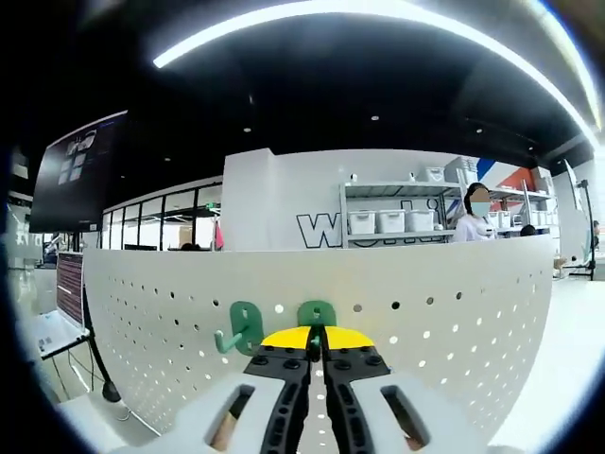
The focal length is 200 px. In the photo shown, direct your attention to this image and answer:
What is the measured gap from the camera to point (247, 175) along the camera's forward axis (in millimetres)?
2642

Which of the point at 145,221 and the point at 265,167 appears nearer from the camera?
the point at 265,167

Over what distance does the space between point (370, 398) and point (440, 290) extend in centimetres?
9.9

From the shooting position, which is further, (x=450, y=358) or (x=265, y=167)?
(x=265, y=167)

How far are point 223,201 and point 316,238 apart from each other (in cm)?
141.3

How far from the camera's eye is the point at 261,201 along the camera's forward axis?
2563mm

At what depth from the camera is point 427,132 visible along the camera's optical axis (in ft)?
7.22

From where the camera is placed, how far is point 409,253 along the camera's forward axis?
119mm

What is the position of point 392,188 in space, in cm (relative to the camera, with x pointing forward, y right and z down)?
(220.1, 92.6, -52.0)

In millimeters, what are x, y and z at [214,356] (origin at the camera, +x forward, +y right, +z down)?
(129, -84, 103)

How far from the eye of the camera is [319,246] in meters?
2.59

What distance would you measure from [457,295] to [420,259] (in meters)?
0.04

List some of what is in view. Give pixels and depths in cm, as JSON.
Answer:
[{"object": "green hook", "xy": [316, 316], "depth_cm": 12.1}, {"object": "white pegboard", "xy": [454, 322], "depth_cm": 11.1}]

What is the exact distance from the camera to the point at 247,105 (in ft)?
6.24

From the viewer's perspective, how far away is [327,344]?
88 mm

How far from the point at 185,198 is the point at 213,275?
4248mm

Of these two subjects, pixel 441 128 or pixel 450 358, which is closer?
pixel 450 358

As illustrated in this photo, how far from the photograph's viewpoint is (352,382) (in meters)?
0.06
